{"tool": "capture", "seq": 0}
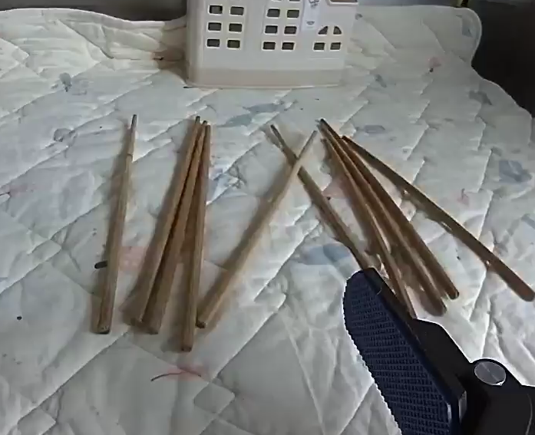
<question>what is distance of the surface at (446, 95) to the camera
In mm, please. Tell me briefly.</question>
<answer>It's 584 millimetres away.</answer>
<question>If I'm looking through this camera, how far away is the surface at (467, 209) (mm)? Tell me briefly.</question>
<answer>The depth is 396 millimetres.</answer>
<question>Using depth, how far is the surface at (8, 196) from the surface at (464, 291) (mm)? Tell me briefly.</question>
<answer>It's about 346 millimetres.</answer>
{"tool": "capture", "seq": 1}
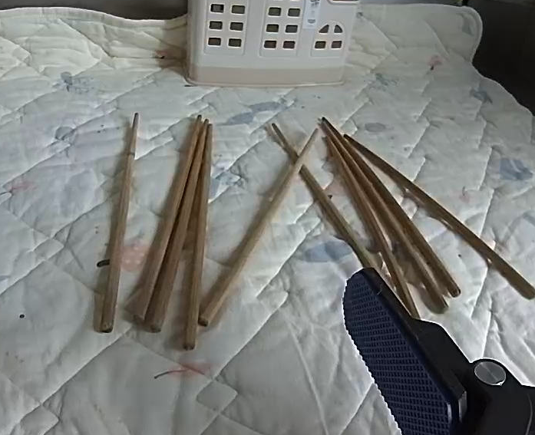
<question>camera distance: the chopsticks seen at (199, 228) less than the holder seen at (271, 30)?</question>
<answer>yes</answer>
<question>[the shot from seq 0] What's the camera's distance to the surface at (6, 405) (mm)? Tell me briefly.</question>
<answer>About 204 millimetres from the camera.</answer>
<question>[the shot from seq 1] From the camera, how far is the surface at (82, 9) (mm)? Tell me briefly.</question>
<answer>Estimated at 461 millimetres.</answer>
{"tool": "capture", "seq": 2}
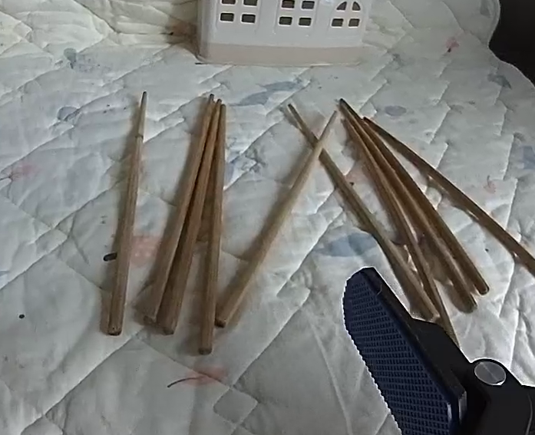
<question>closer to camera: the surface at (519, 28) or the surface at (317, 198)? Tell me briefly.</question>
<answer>Should be the surface at (317, 198).</answer>
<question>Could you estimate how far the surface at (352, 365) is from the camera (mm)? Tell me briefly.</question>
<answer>246 millimetres, roughly.</answer>
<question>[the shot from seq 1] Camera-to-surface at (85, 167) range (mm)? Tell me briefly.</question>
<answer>Depth: 362 millimetres.</answer>
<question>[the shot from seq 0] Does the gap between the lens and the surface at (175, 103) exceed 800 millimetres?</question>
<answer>no</answer>
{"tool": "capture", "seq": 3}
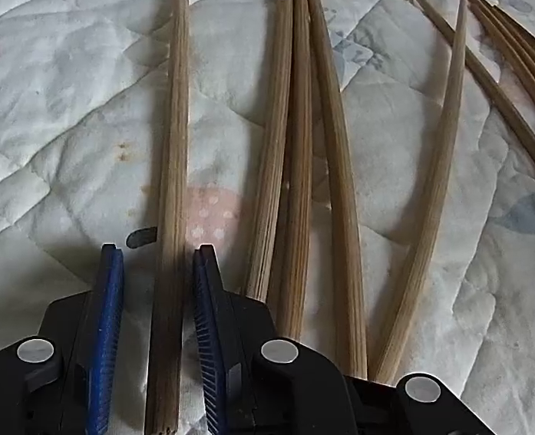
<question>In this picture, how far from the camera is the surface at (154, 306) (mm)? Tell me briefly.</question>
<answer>Estimated at 117 millimetres.</answer>
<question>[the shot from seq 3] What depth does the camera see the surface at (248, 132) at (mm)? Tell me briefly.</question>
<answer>160 millimetres.</answer>
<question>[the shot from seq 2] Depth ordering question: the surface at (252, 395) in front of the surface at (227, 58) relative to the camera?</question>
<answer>yes</answer>
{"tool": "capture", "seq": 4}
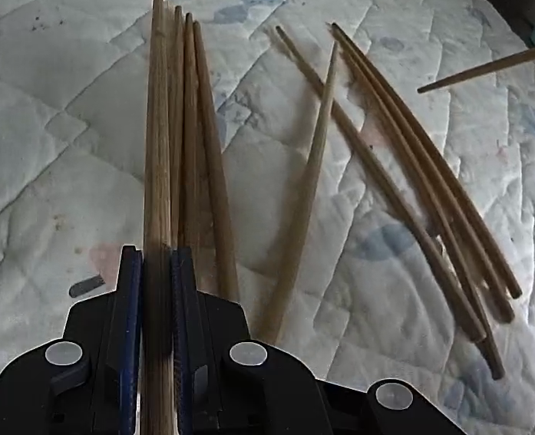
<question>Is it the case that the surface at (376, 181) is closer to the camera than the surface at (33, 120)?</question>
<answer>no</answer>
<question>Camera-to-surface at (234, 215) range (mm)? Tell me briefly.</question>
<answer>The camera is 217 millimetres from the surface at (234, 215).</answer>
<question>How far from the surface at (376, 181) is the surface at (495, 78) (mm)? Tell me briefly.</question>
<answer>~241 millimetres</answer>
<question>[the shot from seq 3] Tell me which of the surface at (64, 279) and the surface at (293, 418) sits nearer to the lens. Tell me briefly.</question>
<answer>The surface at (293, 418), I think.</answer>
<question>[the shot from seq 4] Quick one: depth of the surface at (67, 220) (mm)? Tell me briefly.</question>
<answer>182 millimetres, roughly.</answer>
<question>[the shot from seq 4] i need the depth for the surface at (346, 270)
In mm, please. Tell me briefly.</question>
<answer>Looks like 224 millimetres.</answer>
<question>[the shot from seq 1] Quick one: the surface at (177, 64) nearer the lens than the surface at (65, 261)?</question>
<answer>no</answer>
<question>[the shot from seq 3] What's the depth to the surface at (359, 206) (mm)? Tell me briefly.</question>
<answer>Depth: 155 millimetres.</answer>
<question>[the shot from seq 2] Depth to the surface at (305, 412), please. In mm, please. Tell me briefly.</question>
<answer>It's 222 millimetres away.</answer>
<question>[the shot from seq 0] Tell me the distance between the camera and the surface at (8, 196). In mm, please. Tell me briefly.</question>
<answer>The depth is 321 millimetres.</answer>
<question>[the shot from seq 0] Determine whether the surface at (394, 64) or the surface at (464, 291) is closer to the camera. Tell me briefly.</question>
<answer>The closer one is the surface at (464, 291).</answer>
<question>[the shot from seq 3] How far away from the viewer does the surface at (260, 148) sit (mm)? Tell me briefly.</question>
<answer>Looks like 157 millimetres.</answer>
